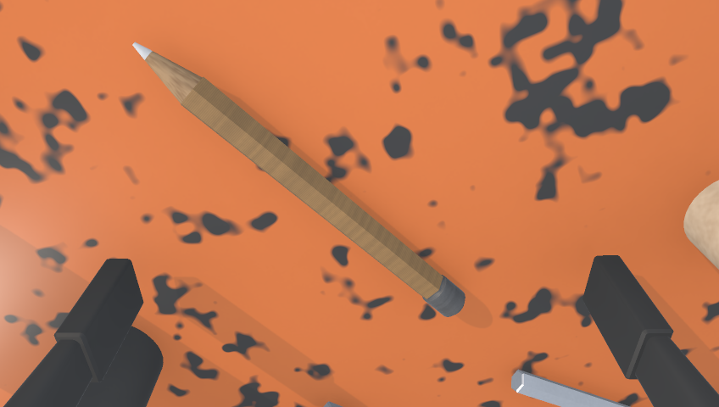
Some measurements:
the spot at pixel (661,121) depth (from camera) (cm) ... 10.0
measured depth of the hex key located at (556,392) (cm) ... 13.3
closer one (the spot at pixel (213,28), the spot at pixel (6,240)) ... spot at pixel (213,28)
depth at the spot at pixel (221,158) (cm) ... 10.4
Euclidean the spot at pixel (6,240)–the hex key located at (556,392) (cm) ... 13.7
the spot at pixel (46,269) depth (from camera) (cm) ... 11.7
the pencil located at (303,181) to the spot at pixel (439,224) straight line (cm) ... 3.2
